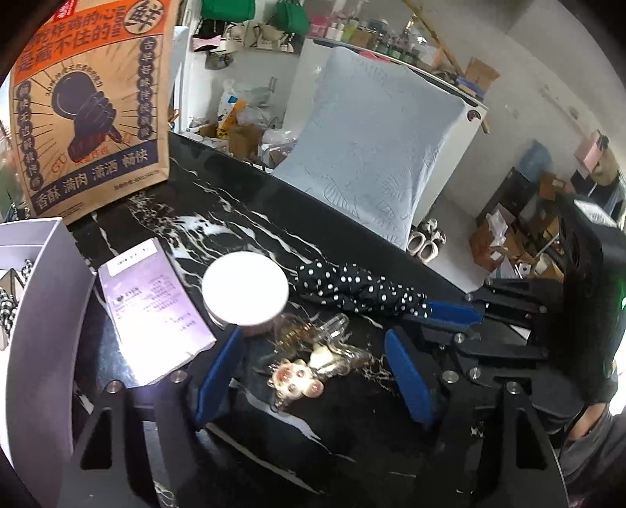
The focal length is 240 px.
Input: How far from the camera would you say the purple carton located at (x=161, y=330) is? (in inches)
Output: Close to 4.2 inches.
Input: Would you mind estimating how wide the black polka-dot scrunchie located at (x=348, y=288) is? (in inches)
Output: Best guess: 1.2 inches.
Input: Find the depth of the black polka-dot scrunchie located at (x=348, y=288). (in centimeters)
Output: 15.1 centimeters or so.
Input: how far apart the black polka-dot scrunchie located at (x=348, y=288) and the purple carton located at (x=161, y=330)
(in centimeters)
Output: That's roughly 11.5 centimeters.
